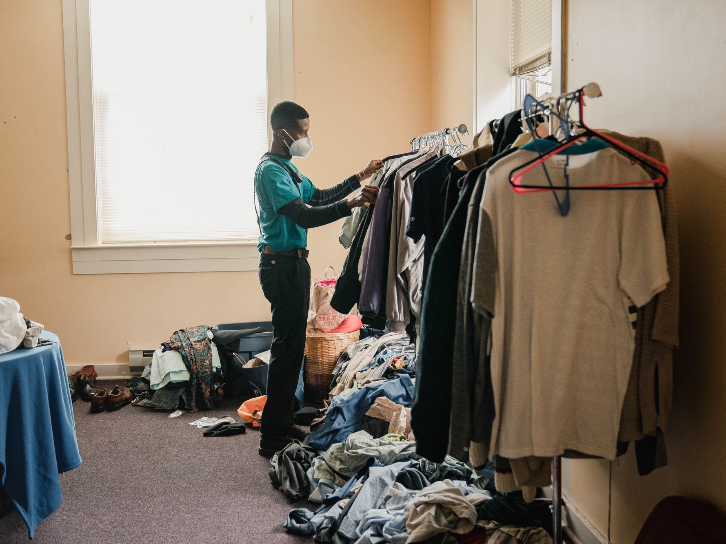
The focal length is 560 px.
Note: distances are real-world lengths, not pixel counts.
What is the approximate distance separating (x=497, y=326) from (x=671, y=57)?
0.77 metres

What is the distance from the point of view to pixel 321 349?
3.51 meters

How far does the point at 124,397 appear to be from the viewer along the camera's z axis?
3625 millimetres

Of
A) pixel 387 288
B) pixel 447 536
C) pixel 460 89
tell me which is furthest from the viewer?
pixel 460 89

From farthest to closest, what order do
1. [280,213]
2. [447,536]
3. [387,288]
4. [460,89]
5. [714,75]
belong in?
[460,89] > [280,213] > [387,288] > [447,536] > [714,75]

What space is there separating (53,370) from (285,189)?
3.93 feet

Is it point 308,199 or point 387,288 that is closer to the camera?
point 387,288

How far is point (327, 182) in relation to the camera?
427 centimetres

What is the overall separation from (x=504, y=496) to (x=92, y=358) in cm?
346

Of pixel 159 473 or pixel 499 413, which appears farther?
pixel 159 473

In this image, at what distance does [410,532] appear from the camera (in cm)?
176

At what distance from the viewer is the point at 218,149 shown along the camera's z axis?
4211 millimetres

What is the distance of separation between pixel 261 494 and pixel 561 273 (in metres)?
1.71

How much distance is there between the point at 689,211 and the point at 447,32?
2.95 meters

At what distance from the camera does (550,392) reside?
1.20 meters

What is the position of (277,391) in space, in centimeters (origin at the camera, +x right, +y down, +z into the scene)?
(-42, 58, 273)

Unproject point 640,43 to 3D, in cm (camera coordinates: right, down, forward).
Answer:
(71, -58, 144)

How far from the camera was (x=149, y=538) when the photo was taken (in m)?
2.02

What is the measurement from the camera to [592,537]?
1731 mm

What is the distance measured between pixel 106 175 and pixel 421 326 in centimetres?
359

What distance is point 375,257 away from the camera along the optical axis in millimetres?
2036

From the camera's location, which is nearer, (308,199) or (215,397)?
(308,199)

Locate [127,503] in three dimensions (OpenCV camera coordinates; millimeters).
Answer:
(-967, 947, 2300)
